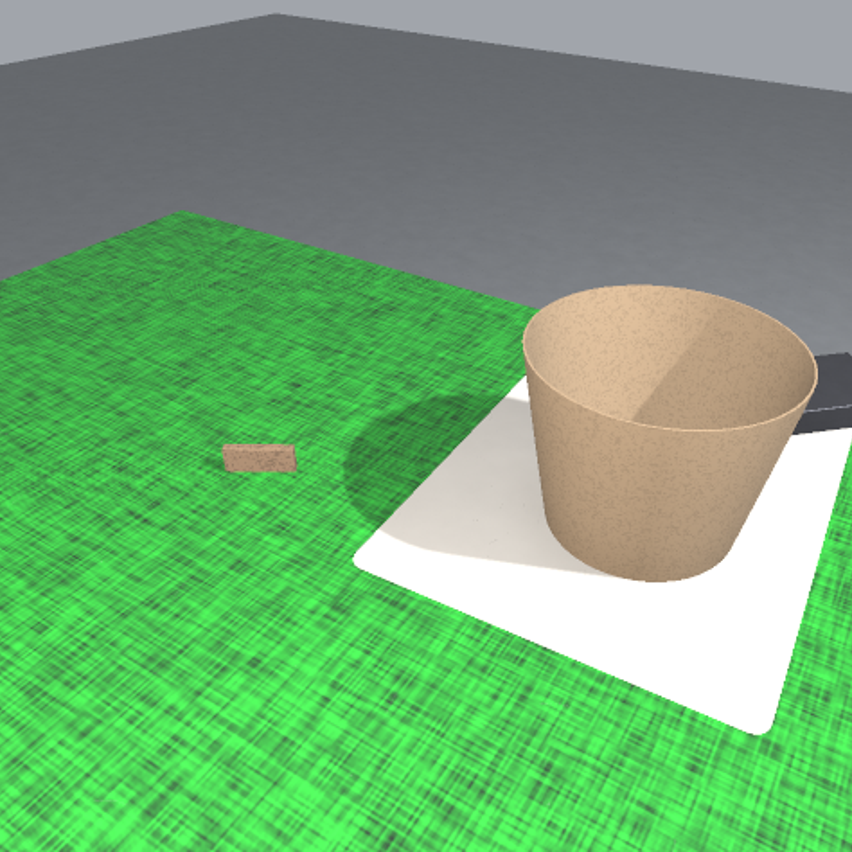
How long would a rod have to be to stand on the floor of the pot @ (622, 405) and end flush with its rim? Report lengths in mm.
About 143 mm.
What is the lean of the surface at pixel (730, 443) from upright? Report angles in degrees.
About 9 deg.
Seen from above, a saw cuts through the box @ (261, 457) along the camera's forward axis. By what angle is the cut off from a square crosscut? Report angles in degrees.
About 2 deg.
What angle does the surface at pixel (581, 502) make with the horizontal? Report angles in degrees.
About 80 deg.
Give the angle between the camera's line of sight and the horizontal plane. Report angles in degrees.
About 35 deg.
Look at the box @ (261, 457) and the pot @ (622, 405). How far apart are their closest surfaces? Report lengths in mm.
About 197 mm.
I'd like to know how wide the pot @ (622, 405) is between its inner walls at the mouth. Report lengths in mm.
About 191 mm.
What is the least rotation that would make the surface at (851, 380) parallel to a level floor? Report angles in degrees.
About 0 deg.
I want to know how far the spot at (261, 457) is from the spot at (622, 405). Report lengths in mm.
About 296 mm.
